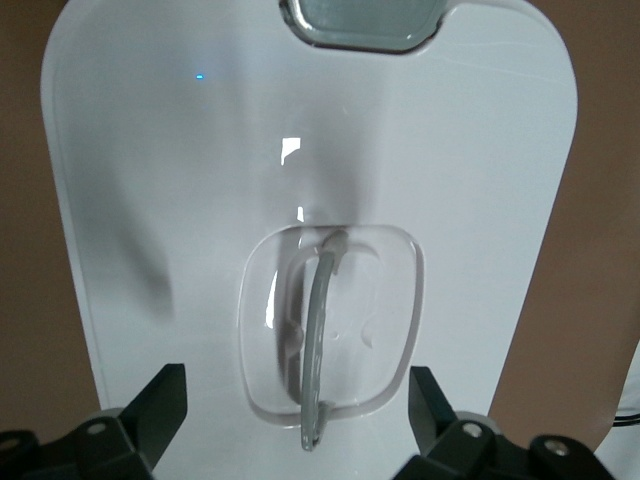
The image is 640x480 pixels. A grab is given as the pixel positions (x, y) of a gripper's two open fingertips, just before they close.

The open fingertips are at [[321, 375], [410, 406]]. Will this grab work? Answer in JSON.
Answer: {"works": false, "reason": "finger_hits_object"}

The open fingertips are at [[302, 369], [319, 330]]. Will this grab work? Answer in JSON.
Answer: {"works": false, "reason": "too_narrow"}

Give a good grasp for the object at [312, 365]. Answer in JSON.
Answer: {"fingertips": [[279, 352], [339, 348]]}

